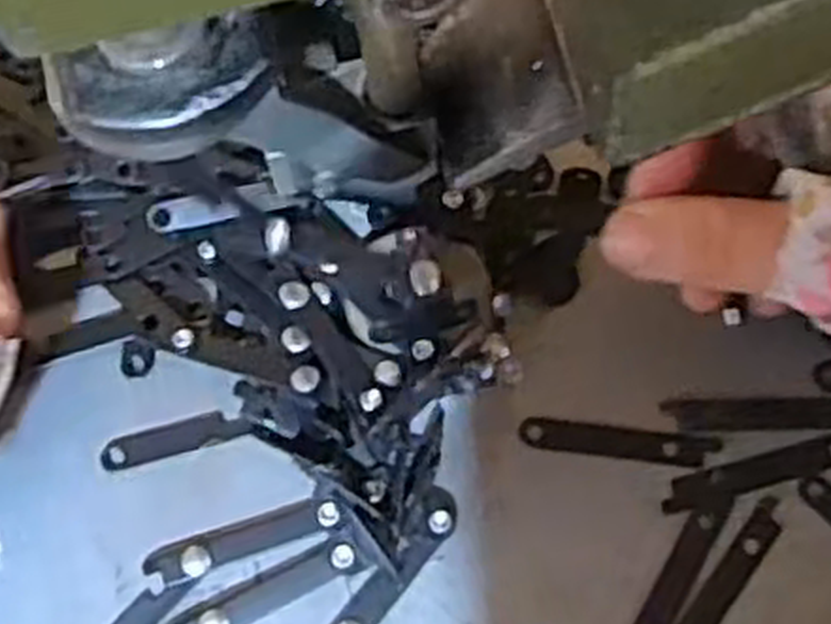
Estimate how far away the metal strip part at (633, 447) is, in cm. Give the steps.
Opposite edges: (519, 428), (717, 454)
Physical size ~ 5.5 cm
Apparent size = sqrt((717 - 519)**2 + (454 - 428)**2) = 200 px
Focal length ~ 1190 px
Depth = focal length * physical size / apparent size = 1190 * 5.5 / 200 = 32.7 cm
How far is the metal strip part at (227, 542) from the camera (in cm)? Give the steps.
Opposite edges: (145, 576), (333, 505)
Physical size ~ 5.3 cm
Apparent size = sqrt((333 - 145)**2 + (576 - 505)**2) = 201 px
Depth = focal length * physical size / apparent size = 1190 * 5.3 / 201 = 31.4 cm
